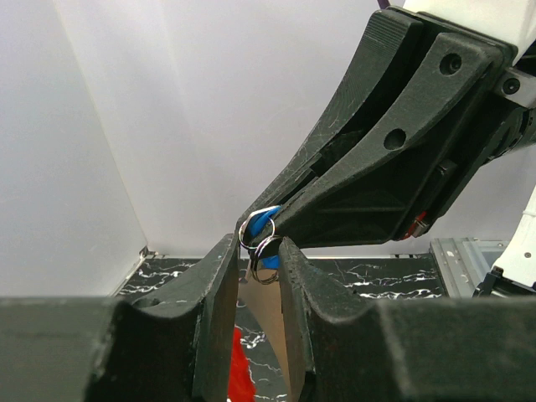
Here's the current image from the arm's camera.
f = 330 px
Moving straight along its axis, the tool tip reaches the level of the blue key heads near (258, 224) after 0.8 cm.
